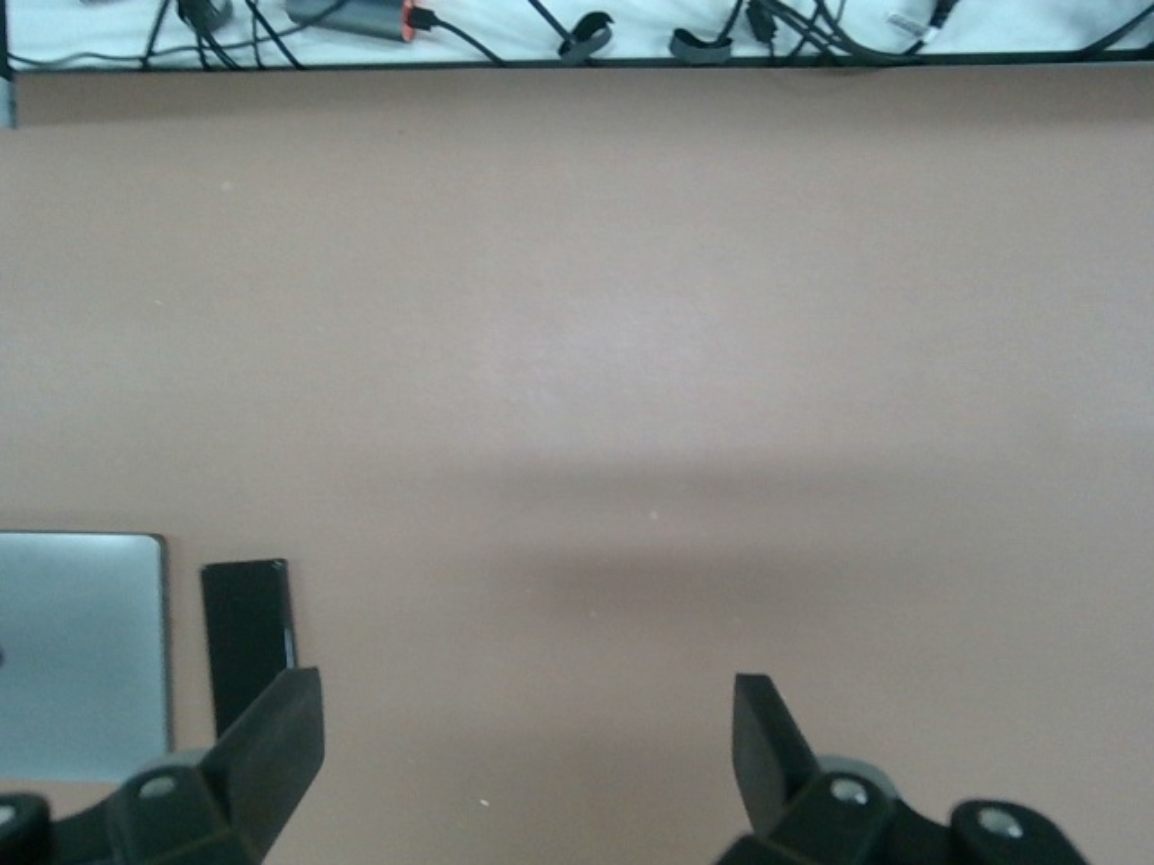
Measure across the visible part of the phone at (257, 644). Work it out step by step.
Real size ≈ 7.6 cm
Opposite edges: (207, 650), (295, 641)
Size in pixels = sqrt((295 - 207)^2 + (650 - 641)^2) = 88 px
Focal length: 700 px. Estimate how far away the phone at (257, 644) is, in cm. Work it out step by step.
Depth = focal length * real size / size in pixels = 700 * 7.6 / 88 = 60.5 cm
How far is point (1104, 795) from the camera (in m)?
0.534
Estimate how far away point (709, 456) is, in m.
0.545
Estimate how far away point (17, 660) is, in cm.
58.4
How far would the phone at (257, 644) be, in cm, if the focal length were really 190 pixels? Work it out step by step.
Depth = focal length * real size / size in pixels = 190 * 7.6 / 88 = 16.4 cm
